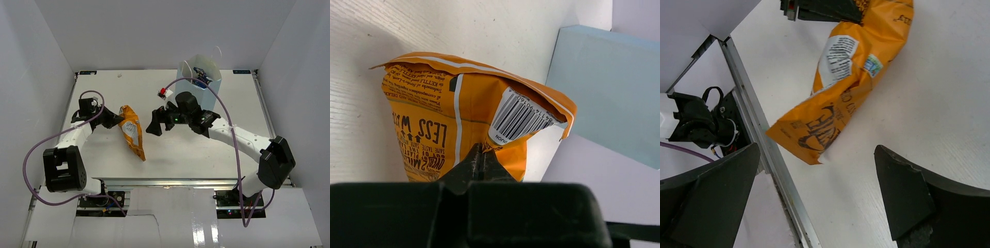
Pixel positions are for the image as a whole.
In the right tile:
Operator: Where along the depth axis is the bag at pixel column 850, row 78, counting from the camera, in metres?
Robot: Approximately 0.231 m.
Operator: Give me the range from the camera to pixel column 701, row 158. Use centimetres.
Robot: Approximately 47.3 cm.
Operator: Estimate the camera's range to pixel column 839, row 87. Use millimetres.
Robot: Approximately 226 mm.
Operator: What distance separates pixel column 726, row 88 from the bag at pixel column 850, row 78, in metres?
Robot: Approximately 0.411 m.
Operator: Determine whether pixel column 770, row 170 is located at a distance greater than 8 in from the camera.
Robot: Yes.
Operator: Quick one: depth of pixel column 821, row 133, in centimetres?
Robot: Approximately 25.6 cm.
